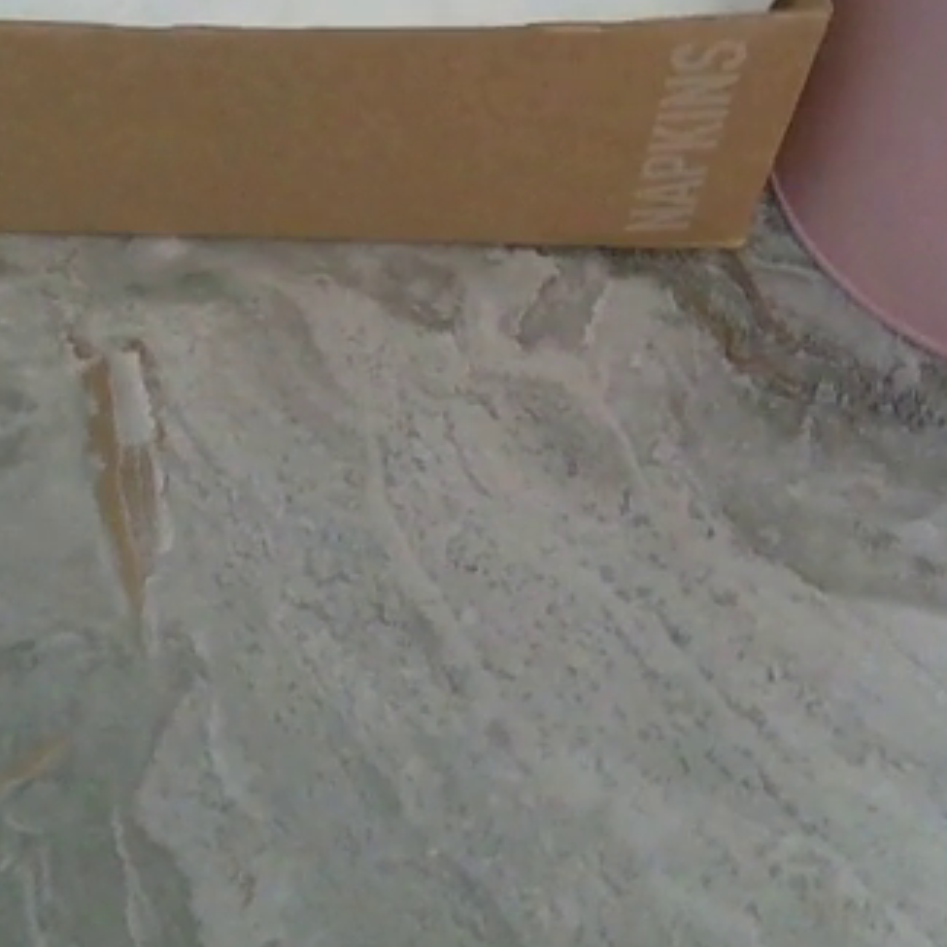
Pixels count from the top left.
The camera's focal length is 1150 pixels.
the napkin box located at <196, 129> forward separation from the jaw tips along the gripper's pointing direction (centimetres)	12.1
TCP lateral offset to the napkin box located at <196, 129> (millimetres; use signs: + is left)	37
